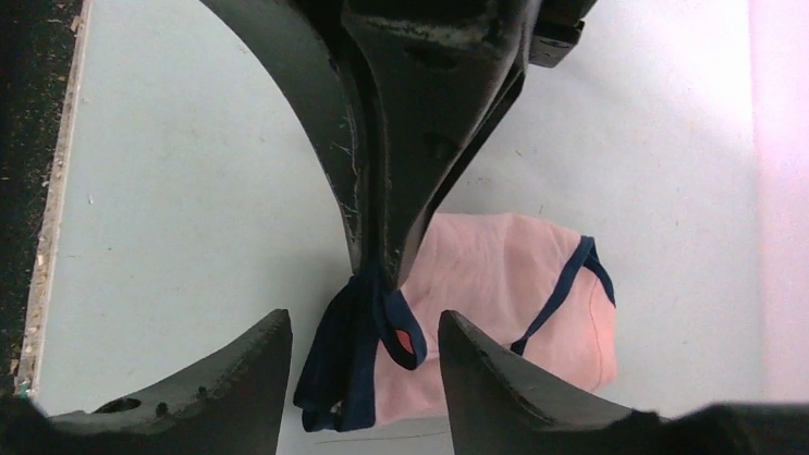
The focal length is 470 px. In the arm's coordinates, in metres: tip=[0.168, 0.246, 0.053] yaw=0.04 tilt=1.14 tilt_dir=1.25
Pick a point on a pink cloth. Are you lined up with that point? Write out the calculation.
Pink cloth: at (491, 260)
Going straight down, the gripper lands at: (319, 317)
Error right in the image ≈ 0.095 m
Error up in the image ≈ 0.028 m
Image right, in the arm's axes = (cos(yaw), sin(yaw)) = (cos(0.04), sin(0.04)) = (0.999, 0.040)
Image up, in the arm's axes = (-sin(yaw), cos(yaw)) = (-0.040, 0.999)
Move = error right × image right + error up × image up = 0.095 × (0.999, 0.040) + 0.028 × (-0.040, 0.999) = (0.094, 0.032) m
Goal = tip + move = (0.168, 0.246) + (0.094, 0.032) = (0.262, 0.278) m
Length of the move = √(0.094² + 0.032²) = 0.099 m
Lined up (within 0.02 m)? 0.099 ≥ 0.02, so no
